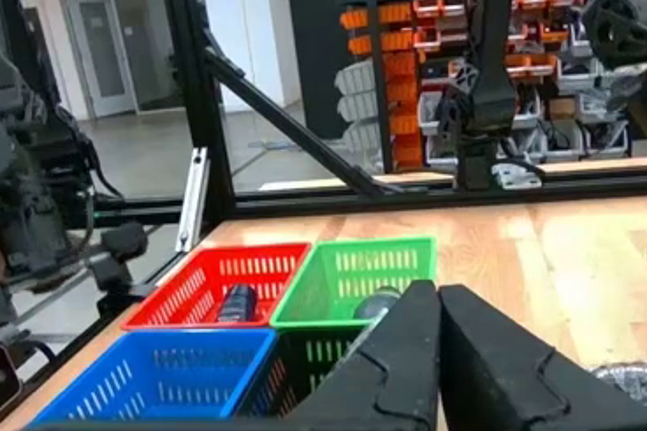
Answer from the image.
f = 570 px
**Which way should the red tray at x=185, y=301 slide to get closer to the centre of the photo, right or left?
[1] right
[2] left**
[1] right

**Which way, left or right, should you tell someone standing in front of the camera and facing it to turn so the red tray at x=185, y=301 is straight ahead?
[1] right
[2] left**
[1] right

